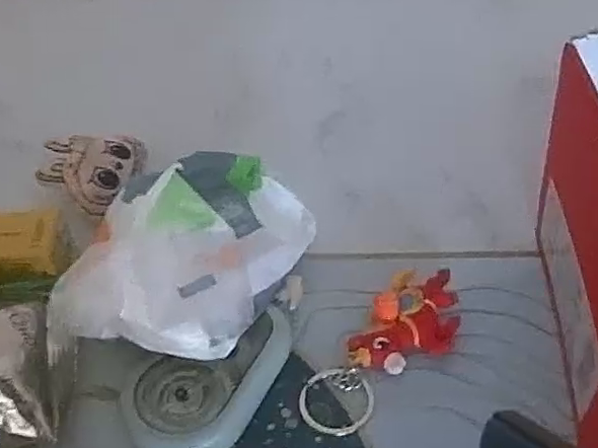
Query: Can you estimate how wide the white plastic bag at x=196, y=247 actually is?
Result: 6.9 cm
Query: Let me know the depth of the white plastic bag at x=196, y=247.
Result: 28.3 cm
